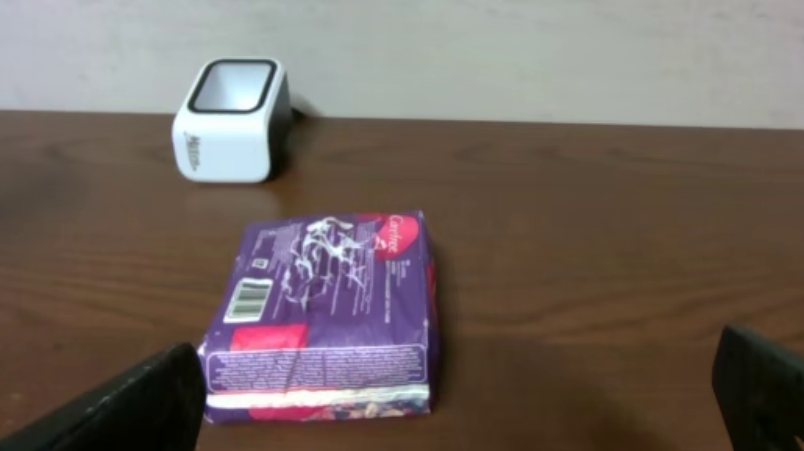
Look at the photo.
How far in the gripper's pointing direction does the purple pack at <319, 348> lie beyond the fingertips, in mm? About 118 millimetres along the axis.
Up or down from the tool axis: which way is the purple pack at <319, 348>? Go down.
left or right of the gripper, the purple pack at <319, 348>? Left, as far as I can tell.
